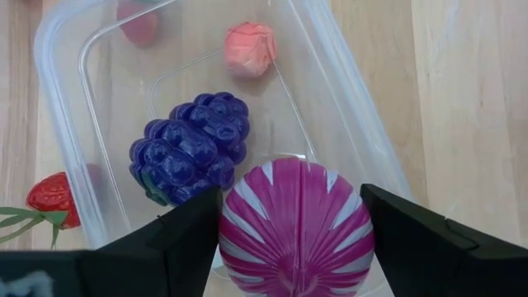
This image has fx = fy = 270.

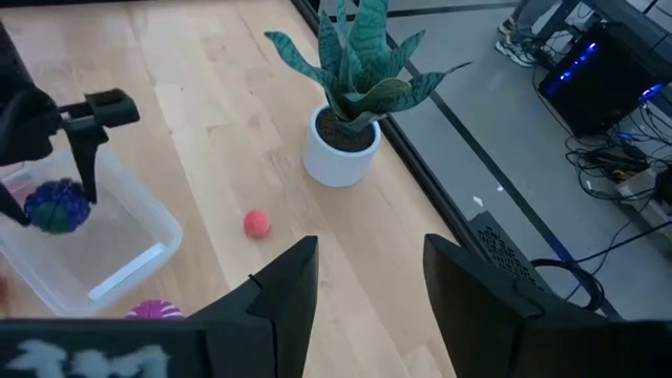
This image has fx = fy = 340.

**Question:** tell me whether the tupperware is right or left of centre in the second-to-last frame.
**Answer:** Left

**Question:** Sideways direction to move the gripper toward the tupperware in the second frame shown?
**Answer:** Left

